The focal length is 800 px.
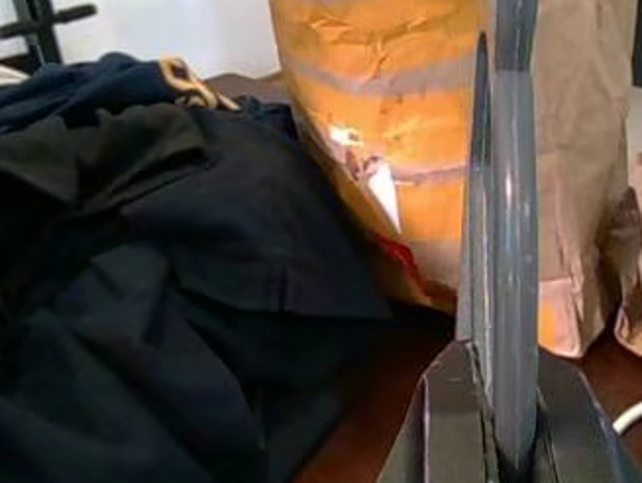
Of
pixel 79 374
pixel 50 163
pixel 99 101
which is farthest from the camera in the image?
pixel 99 101

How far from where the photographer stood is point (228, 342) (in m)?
0.390

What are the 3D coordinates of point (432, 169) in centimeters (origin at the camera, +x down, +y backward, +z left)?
(-3.8, -40.6, -5.9)

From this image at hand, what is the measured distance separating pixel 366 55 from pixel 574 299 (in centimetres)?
18.1

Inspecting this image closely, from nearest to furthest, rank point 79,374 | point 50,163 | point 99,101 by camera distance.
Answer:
1. point 79,374
2. point 50,163
3. point 99,101

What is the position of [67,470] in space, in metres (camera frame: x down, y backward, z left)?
(0.088, -0.317, 0.096)

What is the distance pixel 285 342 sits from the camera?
1.358 feet

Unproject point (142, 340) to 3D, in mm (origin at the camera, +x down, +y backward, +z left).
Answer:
(43, -356, 76)

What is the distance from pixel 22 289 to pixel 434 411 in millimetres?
318

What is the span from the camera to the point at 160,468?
0.341 meters

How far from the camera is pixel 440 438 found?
7.8cm

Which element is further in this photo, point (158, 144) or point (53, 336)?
point (158, 144)

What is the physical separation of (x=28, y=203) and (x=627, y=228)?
0.320 metres

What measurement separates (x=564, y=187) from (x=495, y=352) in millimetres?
355

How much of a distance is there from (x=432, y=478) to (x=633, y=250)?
416 mm

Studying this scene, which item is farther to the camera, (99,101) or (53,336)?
(99,101)

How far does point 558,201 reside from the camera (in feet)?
1.356

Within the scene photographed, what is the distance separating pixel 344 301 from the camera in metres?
0.432

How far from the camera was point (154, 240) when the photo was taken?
1.282 ft

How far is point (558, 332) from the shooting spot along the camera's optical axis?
0.449 meters

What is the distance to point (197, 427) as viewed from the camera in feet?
1.158

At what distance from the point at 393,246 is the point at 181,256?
4.94 inches

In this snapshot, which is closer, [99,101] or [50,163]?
[50,163]
